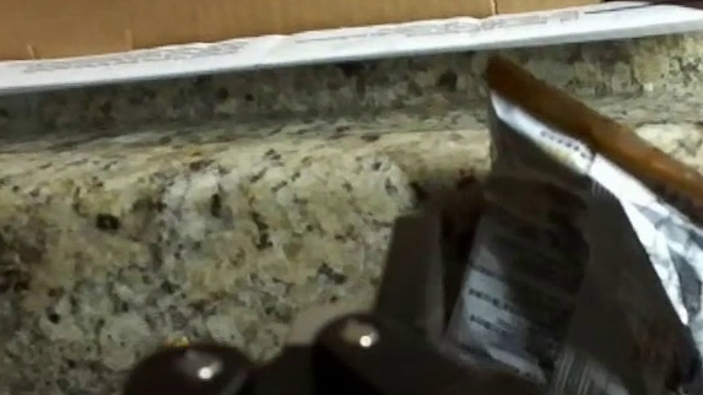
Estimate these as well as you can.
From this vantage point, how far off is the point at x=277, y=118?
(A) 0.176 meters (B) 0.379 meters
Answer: B
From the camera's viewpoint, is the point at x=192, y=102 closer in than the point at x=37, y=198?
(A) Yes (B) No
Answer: B
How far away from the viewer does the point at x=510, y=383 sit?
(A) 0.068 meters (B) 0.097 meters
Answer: B
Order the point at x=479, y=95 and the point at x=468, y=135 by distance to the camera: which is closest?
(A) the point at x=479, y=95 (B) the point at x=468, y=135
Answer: B
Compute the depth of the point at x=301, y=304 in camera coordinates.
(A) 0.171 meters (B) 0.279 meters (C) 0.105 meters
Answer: B
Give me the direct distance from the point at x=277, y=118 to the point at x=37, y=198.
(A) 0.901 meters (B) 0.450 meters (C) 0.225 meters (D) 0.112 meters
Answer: D
